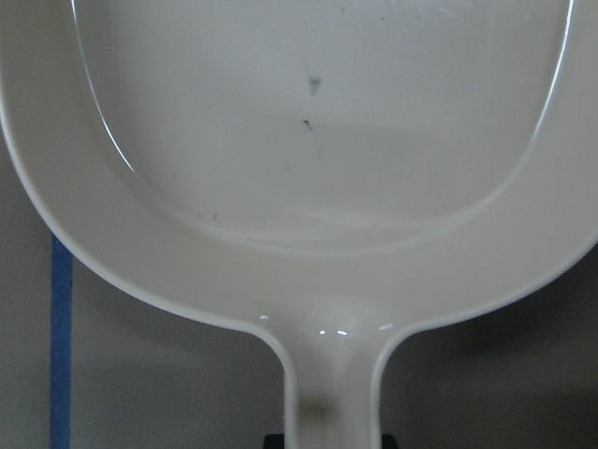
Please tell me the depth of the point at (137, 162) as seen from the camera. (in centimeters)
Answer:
18.4cm.
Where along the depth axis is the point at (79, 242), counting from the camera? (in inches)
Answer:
5.8in.
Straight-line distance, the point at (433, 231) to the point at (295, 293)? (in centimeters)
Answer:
6.3cm.
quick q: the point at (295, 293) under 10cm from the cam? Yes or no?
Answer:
No.
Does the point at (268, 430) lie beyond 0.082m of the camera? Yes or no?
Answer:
Yes.
